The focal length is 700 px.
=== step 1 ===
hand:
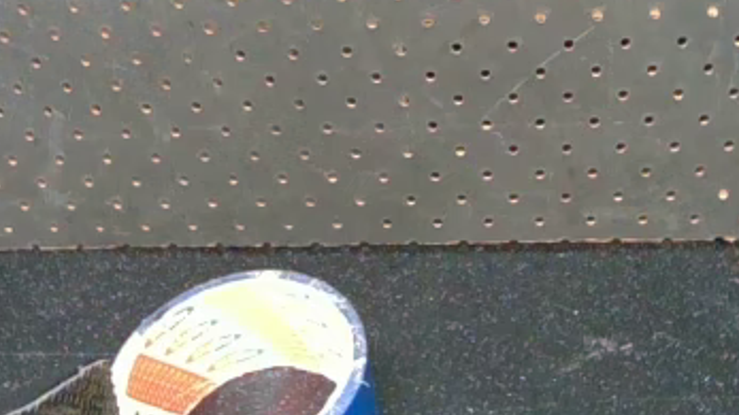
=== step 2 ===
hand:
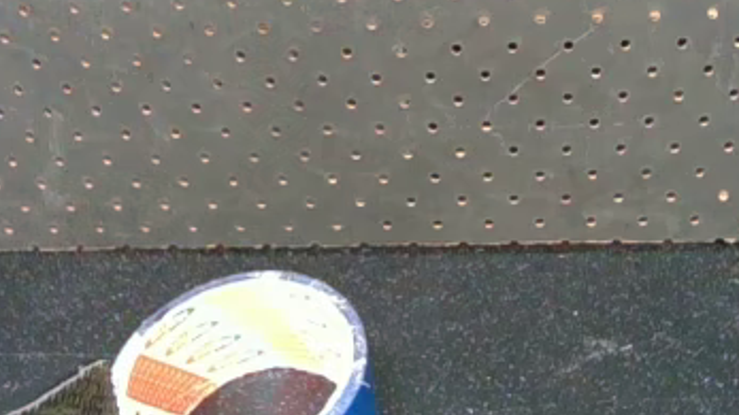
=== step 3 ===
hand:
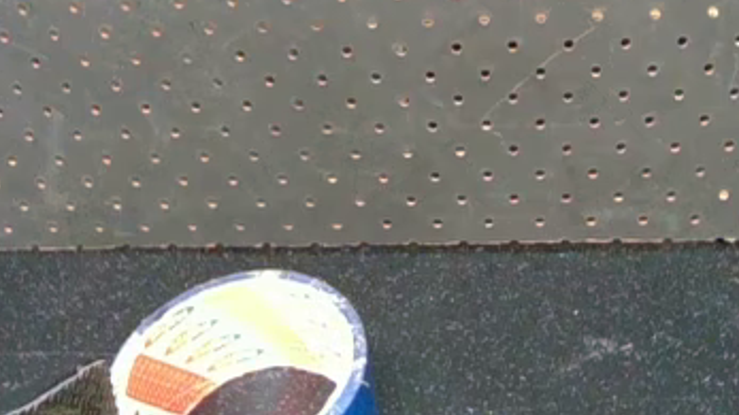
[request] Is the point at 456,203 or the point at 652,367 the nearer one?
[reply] The point at 652,367
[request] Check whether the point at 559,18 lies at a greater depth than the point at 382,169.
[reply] No
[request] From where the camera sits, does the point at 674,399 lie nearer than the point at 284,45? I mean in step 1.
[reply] Yes
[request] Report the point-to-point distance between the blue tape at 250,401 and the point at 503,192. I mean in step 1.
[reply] ~0.151 m
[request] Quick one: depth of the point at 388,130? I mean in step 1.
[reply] ~0.340 m
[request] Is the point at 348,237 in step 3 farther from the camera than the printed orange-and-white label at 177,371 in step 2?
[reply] Yes
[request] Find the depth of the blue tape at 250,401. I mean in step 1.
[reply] ~0.299 m
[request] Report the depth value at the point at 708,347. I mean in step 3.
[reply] ~0.288 m
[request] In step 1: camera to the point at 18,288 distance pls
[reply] ~0.380 m
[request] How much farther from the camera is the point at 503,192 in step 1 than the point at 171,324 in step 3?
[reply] 0.074 m
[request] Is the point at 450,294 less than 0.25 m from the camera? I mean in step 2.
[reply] No
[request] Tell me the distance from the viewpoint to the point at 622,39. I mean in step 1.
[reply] ~0.302 m
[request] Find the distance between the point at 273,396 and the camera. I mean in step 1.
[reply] ~0.299 m
